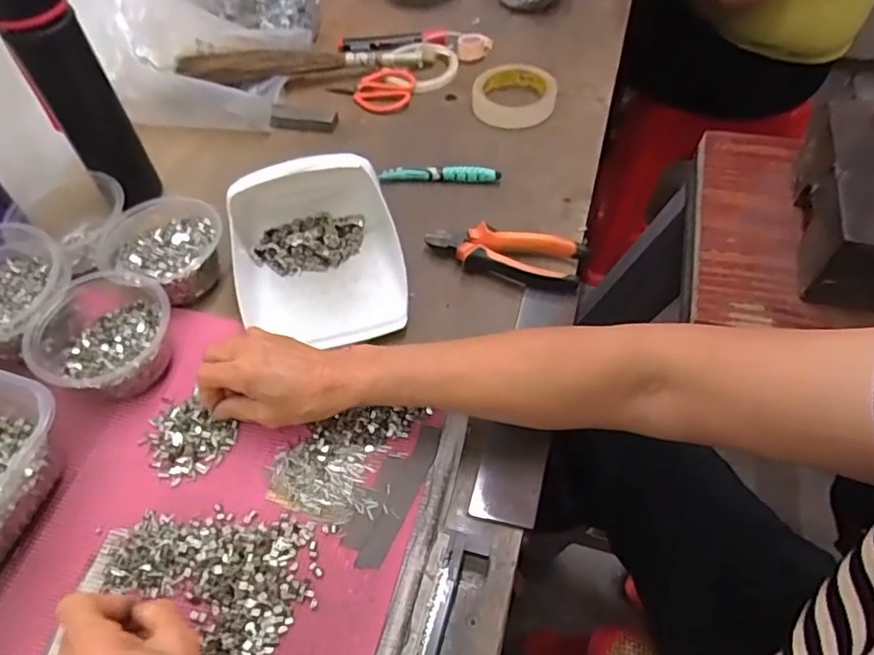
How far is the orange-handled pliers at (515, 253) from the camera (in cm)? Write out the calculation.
Edge pixels: (425, 239), (578, 267)
Physical span across the view ~ 15.1 cm
Apparent span = sqrt((578 - 425)**2 + (267 - 239)**2) = 156 px
Focal length ~ 590 px
Distance = focal length * physical span / apparent span = 590 * 15.1 / 156 = 57.1 cm
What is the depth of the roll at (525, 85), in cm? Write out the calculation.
Edge pixels: (471, 96), (556, 96)
Physical span across the view ~ 10.3 cm
Apparent span = 556 - 471 = 85 px
Distance = focal length * physical span / apparent span = 590 * 10.3 / 85 = 71.5 cm
